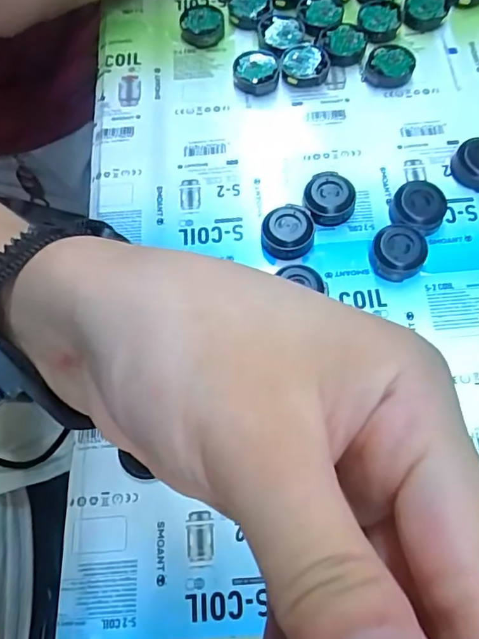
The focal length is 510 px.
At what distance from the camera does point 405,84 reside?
0.329 m

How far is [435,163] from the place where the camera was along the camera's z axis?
30.7 cm

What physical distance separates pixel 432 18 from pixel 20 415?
36.3 centimetres

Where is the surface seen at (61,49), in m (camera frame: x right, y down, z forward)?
(-0.178, -0.271, 0.525)

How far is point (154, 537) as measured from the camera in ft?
0.776

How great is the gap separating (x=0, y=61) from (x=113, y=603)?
46.5 cm

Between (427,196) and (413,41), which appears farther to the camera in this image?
(413,41)

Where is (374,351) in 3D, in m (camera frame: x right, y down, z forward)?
(0.025, 0.006, 0.093)

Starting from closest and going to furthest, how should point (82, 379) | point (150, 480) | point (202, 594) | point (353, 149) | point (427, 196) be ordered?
1. point (82, 379)
2. point (202, 594)
3. point (150, 480)
4. point (427, 196)
5. point (353, 149)

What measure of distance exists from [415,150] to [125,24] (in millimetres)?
224

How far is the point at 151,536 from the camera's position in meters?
0.237

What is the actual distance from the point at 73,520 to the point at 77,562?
0.060 feet

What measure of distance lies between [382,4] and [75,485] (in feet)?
1.169

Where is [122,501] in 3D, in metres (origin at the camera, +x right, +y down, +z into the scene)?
(-0.056, 0.087, 0.245)

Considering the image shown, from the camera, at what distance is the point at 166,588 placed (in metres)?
0.226

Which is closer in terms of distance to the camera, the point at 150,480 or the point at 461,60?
the point at 150,480

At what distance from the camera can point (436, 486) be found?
0.083 metres

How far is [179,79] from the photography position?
0.350 metres

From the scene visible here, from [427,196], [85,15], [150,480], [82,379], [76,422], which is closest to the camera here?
[82,379]

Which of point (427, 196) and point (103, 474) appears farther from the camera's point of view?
point (427, 196)

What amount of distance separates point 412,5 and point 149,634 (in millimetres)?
402

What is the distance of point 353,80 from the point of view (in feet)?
1.095

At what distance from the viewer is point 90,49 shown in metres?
0.523
